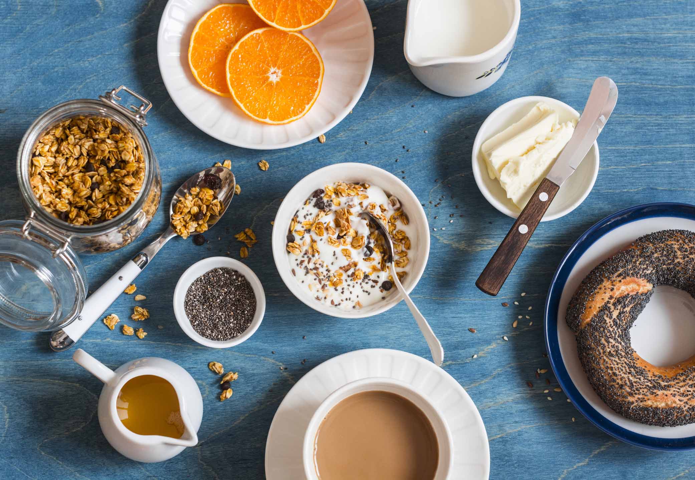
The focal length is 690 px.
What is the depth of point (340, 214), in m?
0.529
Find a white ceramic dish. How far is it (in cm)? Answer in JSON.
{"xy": [354, 177], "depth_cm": 53.8}
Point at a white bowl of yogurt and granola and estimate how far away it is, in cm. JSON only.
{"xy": [349, 240], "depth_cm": 52.9}
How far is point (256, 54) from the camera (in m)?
0.541
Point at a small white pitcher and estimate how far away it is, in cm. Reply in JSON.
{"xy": [117, 426], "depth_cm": 48.7}
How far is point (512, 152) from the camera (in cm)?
53.9
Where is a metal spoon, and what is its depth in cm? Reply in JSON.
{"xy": [138, 264], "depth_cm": 54.0}
